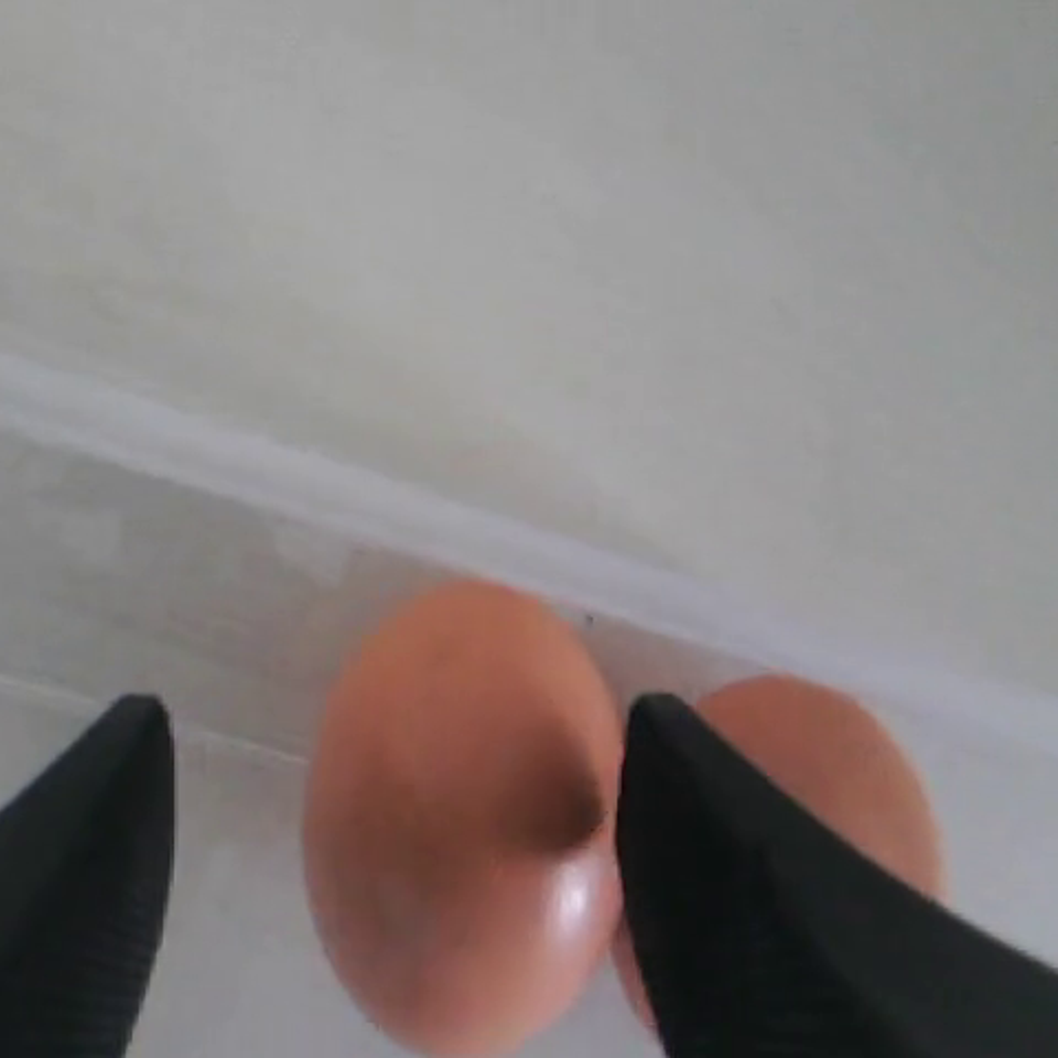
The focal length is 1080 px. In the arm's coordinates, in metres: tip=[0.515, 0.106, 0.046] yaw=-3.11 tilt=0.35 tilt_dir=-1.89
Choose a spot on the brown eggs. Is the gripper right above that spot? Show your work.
Brown eggs: pixel (448, 838)
Going straight down, the gripper lands at: (400, 759)
Gap right in the image ≈ 0.006 m
Gap up in the image ≈ -0.008 m
Image right, in the arm's axes = (cos(yaw), sin(yaw)) = (cos(-3.11), sin(-3.11)) = (-1.000, -0.032)
Image up, in the arm's axes = (-sin(yaw), cos(yaw)) = (0.032, -1.000)
Move = gap right × image right + gap up × image up = 0.006 × (-1.000, -0.032) + (-0.008) × (0.032, -1.000) = (-0.006, 0.008) m
New position = tip + move = (0.515, 0.106) + (-0.006, 0.008) = (0.509, 0.114) m
Distance to move = √((-0.006)² + 0.008²) = 0.010 m
Lined up (within 0.02 m)? 0.010 < 0.02, so yes
